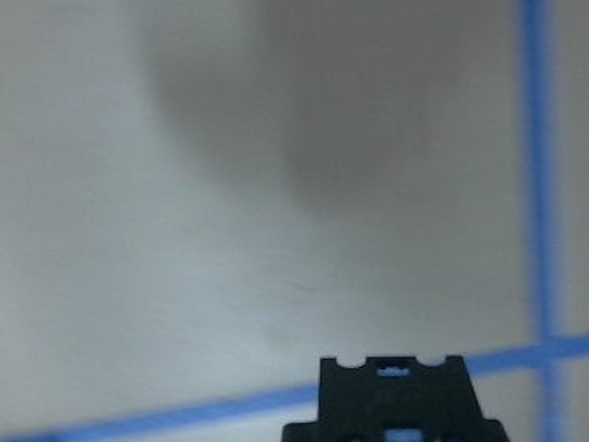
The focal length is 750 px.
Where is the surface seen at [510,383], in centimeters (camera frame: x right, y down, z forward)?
(8.4, 6.3, 28.9)

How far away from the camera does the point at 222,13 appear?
237 mm

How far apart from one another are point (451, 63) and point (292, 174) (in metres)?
0.065

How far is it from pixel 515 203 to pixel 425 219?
3.3 cm

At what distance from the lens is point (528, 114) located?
25.3 centimetres

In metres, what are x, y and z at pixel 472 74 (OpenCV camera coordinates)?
(0.060, -0.049, 0.247)

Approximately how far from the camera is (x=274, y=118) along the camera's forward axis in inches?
9.82

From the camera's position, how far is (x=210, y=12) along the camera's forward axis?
23.7cm

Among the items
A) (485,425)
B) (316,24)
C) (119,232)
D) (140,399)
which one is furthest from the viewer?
(140,399)

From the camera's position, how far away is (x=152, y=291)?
0.269 meters

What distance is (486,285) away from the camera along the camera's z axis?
274 mm

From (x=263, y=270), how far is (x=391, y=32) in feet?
0.309

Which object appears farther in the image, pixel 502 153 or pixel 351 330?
pixel 351 330

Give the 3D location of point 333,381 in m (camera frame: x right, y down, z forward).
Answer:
(0.007, 0.030, 0.141)

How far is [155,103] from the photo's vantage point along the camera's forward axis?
246 mm

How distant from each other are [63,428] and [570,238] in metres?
0.201

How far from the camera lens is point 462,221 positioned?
0.869 feet

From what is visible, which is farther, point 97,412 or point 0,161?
point 97,412

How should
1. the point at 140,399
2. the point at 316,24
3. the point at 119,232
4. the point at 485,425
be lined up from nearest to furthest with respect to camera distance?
the point at 485,425 → the point at 316,24 → the point at 119,232 → the point at 140,399

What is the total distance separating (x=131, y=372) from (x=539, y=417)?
0.160 m

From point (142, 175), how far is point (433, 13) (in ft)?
0.364

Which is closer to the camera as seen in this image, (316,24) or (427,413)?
(427,413)

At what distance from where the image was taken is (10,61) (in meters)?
0.240
